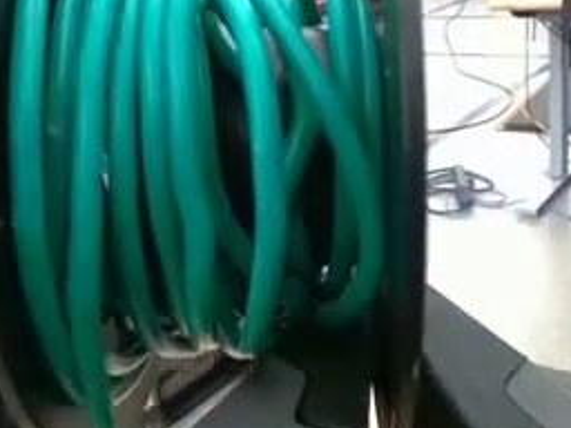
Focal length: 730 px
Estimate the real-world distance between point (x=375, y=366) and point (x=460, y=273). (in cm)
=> 220.7 centimeters
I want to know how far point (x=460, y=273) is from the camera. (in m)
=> 2.222 meters
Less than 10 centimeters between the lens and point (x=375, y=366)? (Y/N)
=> Y
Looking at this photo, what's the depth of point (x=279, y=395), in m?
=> 0.066 meters
